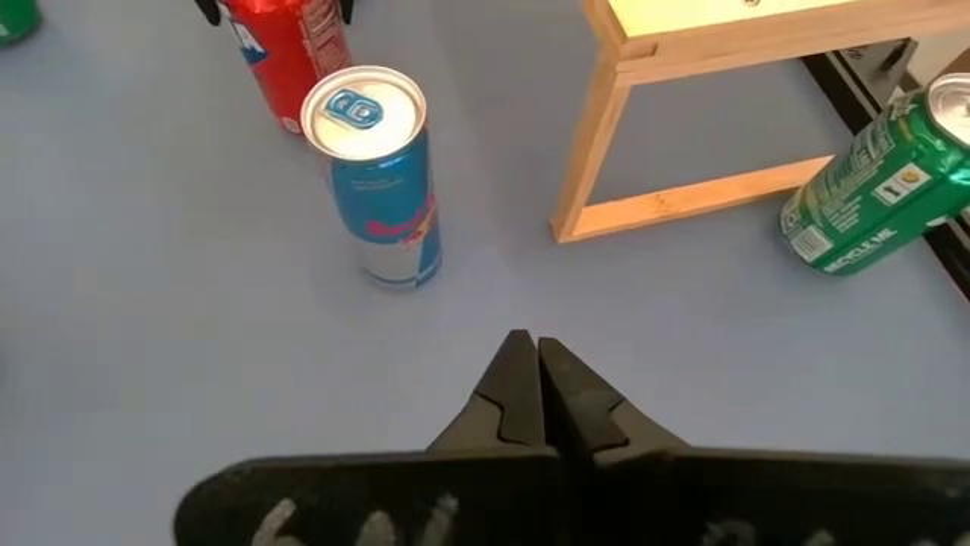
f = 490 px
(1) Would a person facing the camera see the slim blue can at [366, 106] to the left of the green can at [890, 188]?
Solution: no
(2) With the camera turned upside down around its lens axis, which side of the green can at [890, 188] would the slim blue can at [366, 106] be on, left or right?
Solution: right
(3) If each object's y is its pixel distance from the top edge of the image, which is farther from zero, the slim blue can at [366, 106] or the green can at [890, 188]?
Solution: the green can
